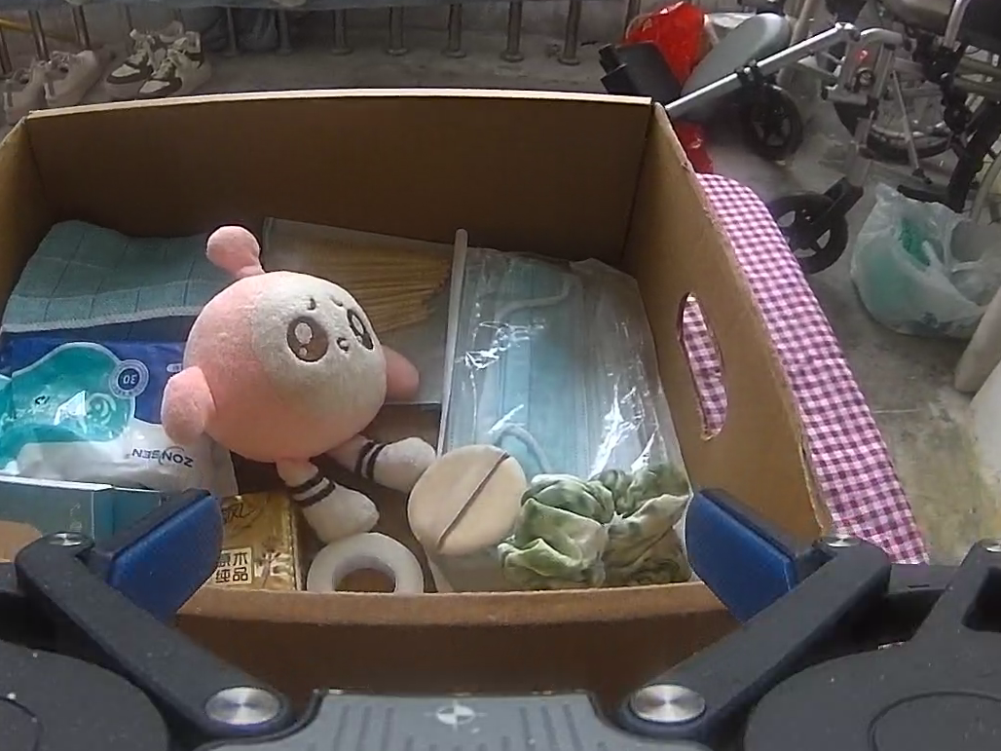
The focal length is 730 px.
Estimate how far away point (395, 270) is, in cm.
41.2
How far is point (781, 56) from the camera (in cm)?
90.9
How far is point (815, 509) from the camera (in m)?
0.203
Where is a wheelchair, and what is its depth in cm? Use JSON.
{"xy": [949, 29], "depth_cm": 81.7}
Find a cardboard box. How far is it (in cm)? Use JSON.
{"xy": [346, 136], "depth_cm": 38.3}
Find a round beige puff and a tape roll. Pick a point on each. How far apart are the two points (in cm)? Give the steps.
Round beige puff: at (467, 502), depth ~ 29.6 cm
Tape roll: at (365, 557), depth ~ 29.5 cm
Difference in the image plane ~ 4.9 cm
Depth difference = 29.6 - 29.5 = 0.1 cm
Distance = sqrt(difference in the image plane**2 + depth difference**2) = sqrt(4.9**2 + 0.1**2) = 4.9 cm
